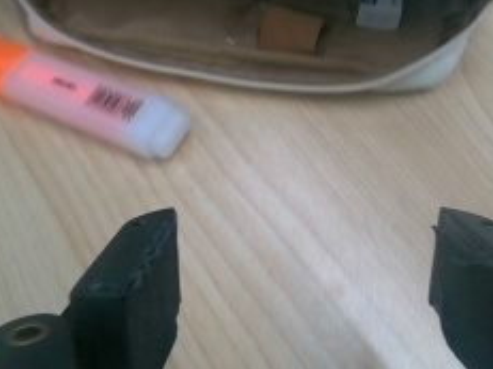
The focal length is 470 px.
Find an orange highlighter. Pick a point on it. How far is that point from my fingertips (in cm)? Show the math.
Where the fingertips would meet: at (302, 241), depth ≈ 11.2 cm
Orange highlighter: at (65, 92), depth ≈ 19.0 cm
Forward = object depth − fingertip depth = 19.0 − 11.2 = 7.8 cm
Right of the fingertips ≈ -9.1 cm
Down from the fingertips ≈ -5.7 cm
Total distance = √(forward² + right² + down²) = √(7.8² + (-9.1)² + (-5.7)²) = 13.3 cm
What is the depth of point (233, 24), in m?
0.21
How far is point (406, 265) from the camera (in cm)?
16.0
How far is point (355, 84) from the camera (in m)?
0.19
